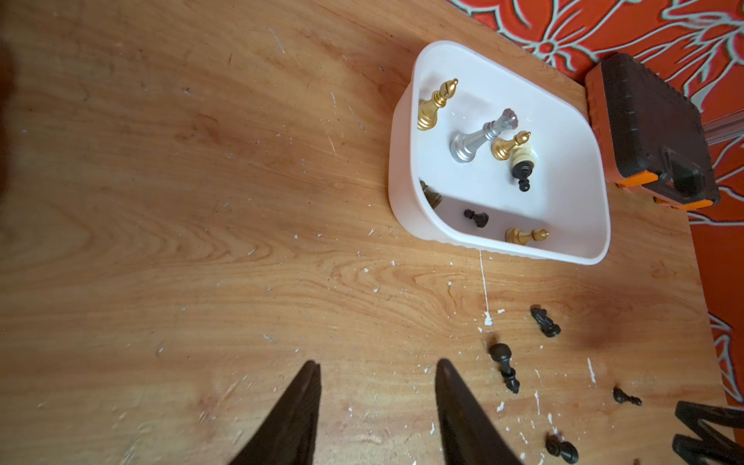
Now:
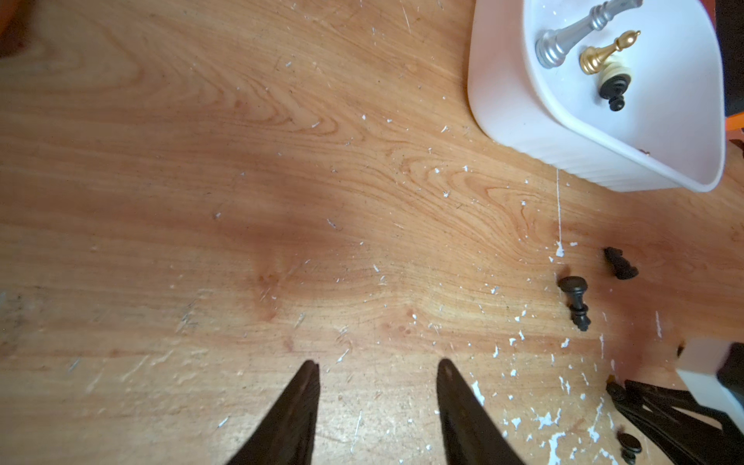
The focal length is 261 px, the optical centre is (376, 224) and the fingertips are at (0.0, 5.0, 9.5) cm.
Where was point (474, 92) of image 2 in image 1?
[392, 201]
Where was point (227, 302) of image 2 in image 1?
[168, 431]
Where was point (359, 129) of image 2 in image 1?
[292, 248]
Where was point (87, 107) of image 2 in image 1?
[40, 278]
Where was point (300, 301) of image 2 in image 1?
[238, 416]
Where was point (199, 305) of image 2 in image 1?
[141, 439]
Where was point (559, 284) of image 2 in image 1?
[490, 352]
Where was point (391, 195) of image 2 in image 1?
[324, 300]
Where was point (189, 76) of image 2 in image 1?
[135, 233]
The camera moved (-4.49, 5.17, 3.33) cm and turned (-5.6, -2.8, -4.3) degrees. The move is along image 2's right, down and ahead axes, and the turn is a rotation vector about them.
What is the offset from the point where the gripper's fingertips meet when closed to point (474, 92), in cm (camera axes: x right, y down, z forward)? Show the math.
In image 1: (392, 201)
Lens distortion: small, but non-square pixels can throw off triangulation
Depth by eye ~ 19.4 cm
Right of the camera ~ 7.3 cm
Down from the camera ~ -9.2 cm
From the fingertips = (right, down, depth) - fingertips = (7.3, -9.2, 19.4) - (0.0, 5.0, 9.5) = (7.3, -14.2, 9.9) cm
If I closed now, would that point be between the fingertips? no
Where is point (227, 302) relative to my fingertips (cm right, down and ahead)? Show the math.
In image 1: (168, 431)
Lens distortion: small, but non-square pixels can throw off triangulation
Depth by eye ~ 13.9 cm
Right of the camera ~ -7.9 cm
Down from the camera ~ 3.9 cm
From the fingertips = (right, down, depth) - fingertips = (-7.9, 3.9, 13.9) - (0.0, 5.0, 9.5) = (-7.9, -1.1, 4.4) cm
If I closed now, would that point be between the fingertips? no
